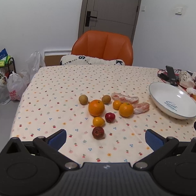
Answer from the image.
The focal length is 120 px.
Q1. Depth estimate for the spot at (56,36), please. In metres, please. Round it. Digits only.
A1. 1.50

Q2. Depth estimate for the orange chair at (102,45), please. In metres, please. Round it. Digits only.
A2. 0.91

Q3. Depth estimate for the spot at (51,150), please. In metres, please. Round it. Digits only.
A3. 0.07

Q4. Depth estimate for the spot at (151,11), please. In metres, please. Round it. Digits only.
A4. 1.23

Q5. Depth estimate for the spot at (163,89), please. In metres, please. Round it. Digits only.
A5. 0.43

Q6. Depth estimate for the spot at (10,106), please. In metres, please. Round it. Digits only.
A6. 1.30

